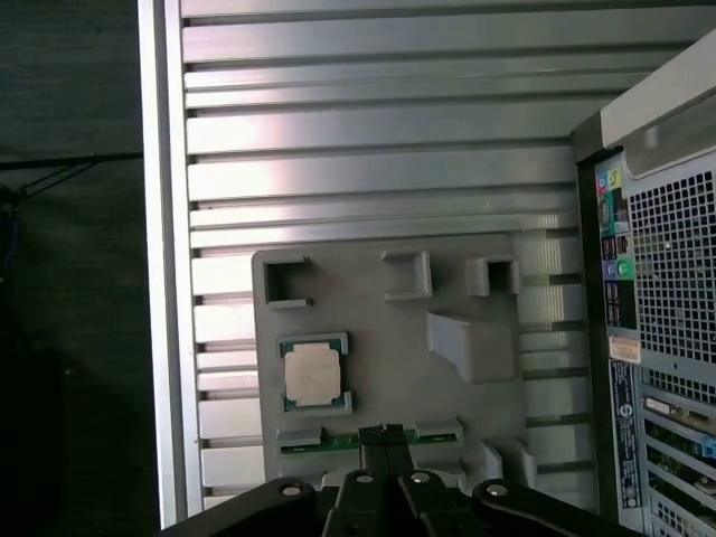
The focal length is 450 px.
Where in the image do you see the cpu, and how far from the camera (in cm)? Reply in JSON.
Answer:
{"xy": [311, 375], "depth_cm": 34.9}

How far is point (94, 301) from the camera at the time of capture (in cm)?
120.3

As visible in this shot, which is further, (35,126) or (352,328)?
(35,126)

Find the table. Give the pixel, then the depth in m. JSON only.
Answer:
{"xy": [337, 147], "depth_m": 0.378}

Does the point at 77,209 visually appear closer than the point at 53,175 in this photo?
No

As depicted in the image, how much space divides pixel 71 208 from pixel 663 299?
1372 mm

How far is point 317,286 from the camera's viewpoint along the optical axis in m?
0.367

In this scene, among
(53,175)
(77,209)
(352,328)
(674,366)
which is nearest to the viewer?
(674,366)

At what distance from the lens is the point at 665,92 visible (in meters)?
0.259

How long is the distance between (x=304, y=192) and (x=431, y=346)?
165 mm

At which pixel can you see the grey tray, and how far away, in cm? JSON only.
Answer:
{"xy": [380, 348], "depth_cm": 36.6}

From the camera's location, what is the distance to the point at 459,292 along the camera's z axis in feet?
1.213

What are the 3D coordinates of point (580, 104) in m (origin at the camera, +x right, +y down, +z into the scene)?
(0.194, -0.146, 0.382)

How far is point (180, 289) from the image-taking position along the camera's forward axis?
372mm

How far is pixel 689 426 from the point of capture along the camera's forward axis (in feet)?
0.962

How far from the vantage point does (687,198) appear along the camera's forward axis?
267 mm

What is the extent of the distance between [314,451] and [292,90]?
0.971 ft

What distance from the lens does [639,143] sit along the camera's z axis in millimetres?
307

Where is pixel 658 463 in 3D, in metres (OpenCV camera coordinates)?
(0.230, 0.145, 0.334)

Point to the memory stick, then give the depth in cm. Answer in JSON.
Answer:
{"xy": [319, 444], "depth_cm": 34.3}

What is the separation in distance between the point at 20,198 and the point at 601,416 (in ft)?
4.322
